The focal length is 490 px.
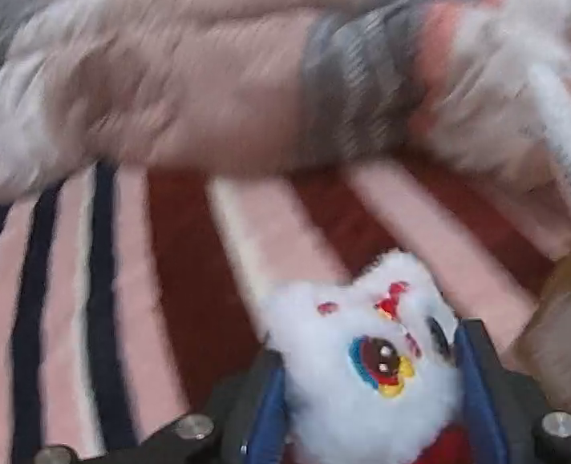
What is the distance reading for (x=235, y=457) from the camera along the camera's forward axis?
0.256 ft

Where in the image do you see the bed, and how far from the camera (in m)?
(2, 305), 0.389 m

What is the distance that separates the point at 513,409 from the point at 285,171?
48.4cm

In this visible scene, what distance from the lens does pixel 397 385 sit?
0.101 m

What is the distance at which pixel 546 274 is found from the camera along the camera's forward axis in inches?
16.04

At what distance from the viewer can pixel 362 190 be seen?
1.709 feet

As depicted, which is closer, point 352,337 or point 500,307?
point 352,337

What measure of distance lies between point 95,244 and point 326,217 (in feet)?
0.763

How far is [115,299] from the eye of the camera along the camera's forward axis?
0.402 m

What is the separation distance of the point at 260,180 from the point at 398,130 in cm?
18.0

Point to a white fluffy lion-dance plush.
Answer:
[370, 368]

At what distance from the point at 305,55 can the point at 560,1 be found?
494mm

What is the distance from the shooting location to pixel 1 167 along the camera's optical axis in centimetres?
49.5

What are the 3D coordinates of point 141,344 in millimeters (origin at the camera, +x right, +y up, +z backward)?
(-113, -87, -364)

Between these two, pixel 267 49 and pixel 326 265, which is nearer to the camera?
pixel 326 265

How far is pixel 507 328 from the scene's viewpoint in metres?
0.361

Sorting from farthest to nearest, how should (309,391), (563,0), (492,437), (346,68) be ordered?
(563,0), (346,68), (309,391), (492,437)

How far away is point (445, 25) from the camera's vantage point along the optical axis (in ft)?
1.561

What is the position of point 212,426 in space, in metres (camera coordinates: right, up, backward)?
(-0.014, -0.035, -0.083)
